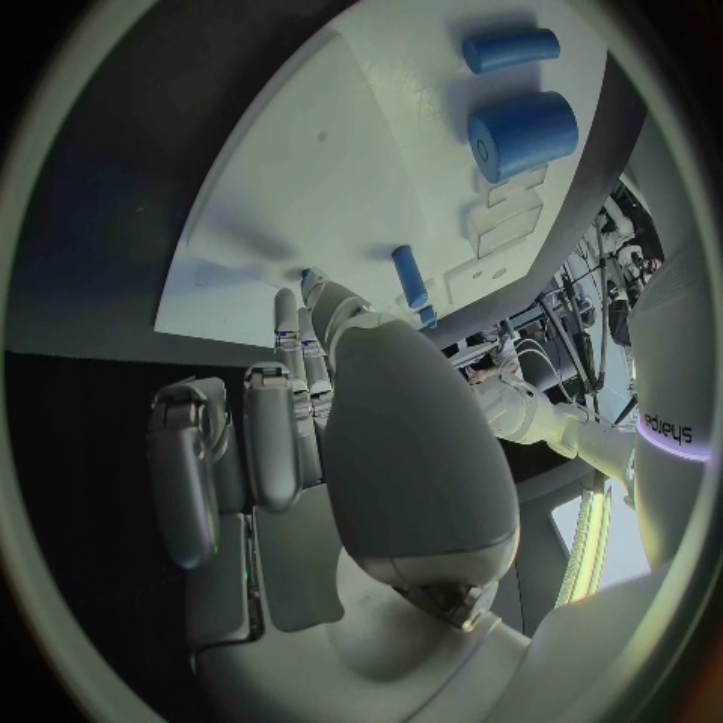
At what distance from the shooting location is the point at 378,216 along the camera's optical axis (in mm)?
123

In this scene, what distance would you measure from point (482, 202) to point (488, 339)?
1722 millimetres

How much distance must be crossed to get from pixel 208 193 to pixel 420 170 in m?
0.12

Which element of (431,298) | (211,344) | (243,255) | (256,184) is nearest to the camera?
(256,184)

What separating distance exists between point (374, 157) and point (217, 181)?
0.257 feet

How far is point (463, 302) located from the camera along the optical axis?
12.46 inches

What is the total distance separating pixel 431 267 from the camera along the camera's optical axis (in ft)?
0.65

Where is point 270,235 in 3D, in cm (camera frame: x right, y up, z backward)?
(-5.1, 5.9, -10.5)

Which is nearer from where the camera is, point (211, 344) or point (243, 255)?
point (243, 255)

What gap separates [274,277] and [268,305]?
0.05 metres

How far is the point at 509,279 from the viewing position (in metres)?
0.28

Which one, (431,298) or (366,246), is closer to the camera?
(366,246)

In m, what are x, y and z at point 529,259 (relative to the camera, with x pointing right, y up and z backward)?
(0.273, 0.126, -0.234)

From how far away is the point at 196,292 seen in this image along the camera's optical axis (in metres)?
0.13

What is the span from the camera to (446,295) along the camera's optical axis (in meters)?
0.27

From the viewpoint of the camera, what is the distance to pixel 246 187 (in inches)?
3.00

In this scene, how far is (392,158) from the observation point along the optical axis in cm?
8.9

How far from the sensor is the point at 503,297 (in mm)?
380

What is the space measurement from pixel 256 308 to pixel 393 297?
0.499ft

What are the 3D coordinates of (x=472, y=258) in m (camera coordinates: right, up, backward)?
(0.136, 0.095, -0.202)

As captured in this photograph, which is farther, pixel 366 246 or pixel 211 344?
pixel 211 344

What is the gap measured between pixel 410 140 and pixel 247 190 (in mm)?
86

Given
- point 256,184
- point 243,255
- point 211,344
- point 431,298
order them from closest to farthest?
point 256,184 → point 243,255 → point 211,344 → point 431,298
